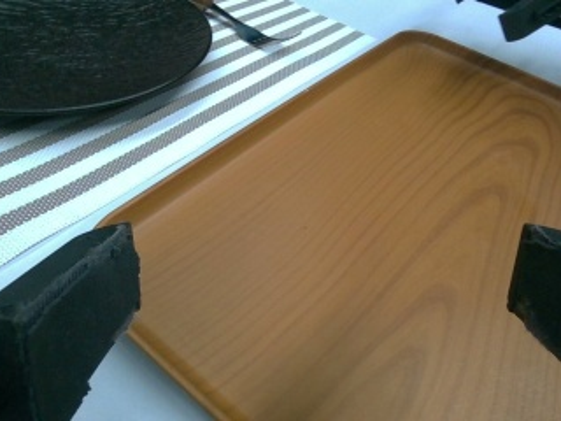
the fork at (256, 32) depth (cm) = 35.4
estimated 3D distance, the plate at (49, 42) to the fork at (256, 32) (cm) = 16.9
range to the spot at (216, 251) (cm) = 18.5
